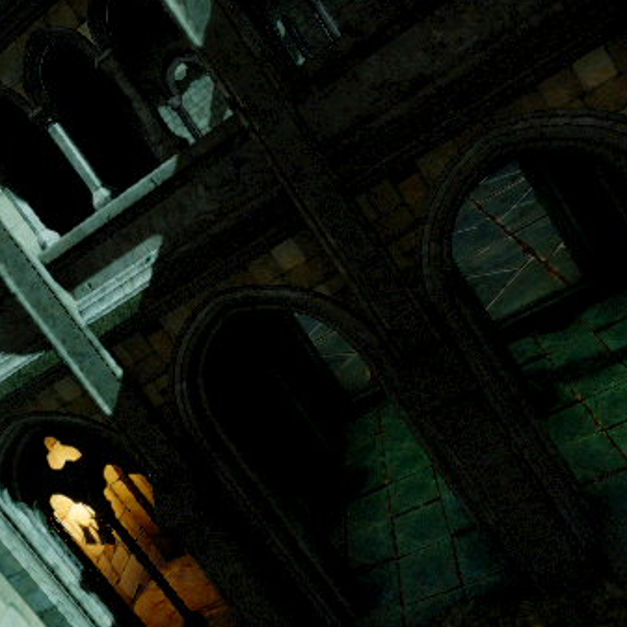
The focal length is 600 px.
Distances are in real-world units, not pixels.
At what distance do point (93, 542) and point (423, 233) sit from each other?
754 centimetres

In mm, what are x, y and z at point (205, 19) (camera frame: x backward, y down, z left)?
(-5193, -2702, 1001)

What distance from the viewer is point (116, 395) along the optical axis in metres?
6.66

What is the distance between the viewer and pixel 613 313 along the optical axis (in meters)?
11.1

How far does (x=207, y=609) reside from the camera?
30.9 feet

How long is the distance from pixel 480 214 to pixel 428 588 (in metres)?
13.0

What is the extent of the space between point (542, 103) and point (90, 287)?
492 centimetres

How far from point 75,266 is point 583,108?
17.3 feet

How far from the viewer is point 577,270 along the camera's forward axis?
12.7 meters

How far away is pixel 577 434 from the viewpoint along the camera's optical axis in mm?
9092

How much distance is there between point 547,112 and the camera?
5683 millimetres

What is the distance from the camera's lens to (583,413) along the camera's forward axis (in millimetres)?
9385

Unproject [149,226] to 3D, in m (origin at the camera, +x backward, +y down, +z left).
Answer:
(-6.17, -0.95, 1.78)

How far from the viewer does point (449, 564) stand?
829 centimetres

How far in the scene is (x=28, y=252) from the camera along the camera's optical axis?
6.05 m

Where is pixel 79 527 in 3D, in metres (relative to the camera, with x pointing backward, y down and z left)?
(-9.59, 3.51, 3.91)
